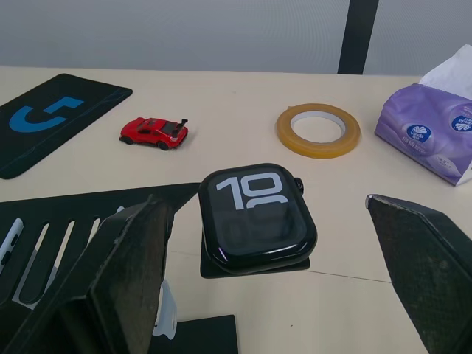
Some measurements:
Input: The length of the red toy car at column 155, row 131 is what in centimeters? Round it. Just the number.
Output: 10
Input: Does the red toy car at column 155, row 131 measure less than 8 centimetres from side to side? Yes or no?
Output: yes
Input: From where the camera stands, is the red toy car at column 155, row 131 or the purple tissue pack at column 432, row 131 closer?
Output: purple tissue pack
